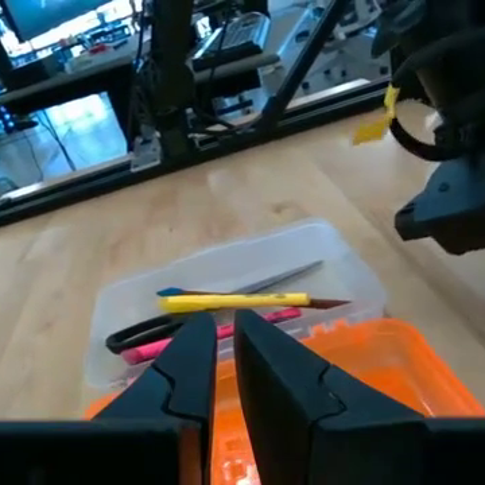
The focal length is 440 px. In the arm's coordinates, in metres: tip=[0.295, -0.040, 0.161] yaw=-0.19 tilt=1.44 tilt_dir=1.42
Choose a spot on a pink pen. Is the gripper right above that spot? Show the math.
Pink pen: pixel (132, 357)
Going straight down, the gripper lands: below the image
Gap right in the image ≈ -0.090 m
Gap up in the image ≈ 0.164 m
Image right, in the arm's axes = (cos(yaw), sin(yaw)) = (cos(-0.19), sin(-0.19)) = (0.982, -0.189)
Image up, in the arm's axes = (-sin(yaw), cos(yaw)) = (0.189, 0.982)
Move = gap right × image right + gap up × image up = -0.090 × (0.982, -0.189) + 0.164 × (0.189, 0.982) = (-0.057, 0.178) m
New position = tip + move = (0.295, -0.040) + (-0.057, 0.178) = (0.238, 0.138) m
Length of the move = √((-0.057)² + 0.178²) = 0.187 m
Lined up (within 0.02 m)? 0.187 ≥ 0.02, so no
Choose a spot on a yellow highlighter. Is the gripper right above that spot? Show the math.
Yellow highlighter: pixel (181, 303)
Going straight down, the gripper lands: below the image
Gap right in the image ≈ -0.054 m
Gap up in the image ≈ 0.234 m
Image right, in the arm's axes = (cos(yaw), sin(yaw)) = (cos(-0.19), sin(-0.19)) = (0.982, -0.189)
Image up, in the arm's axes = (-sin(yaw), cos(yaw)) = (0.189, 0.982)
Move = gap right × image right + gap up × image up = -0.054 × (0.982, -0.189) + 0.234 × (0.189, 0.982) = (-0.009, 0.240) m
New position = tip + move = (0.295, -0.040) + (-0.009, 0.240) = (0.286, 0.200) m
Length of the move = √((-0.009)² + 0.240²) = 0.240 m
Lined up (within 0.02 m)? 0.240 ≥ 0.02, so no
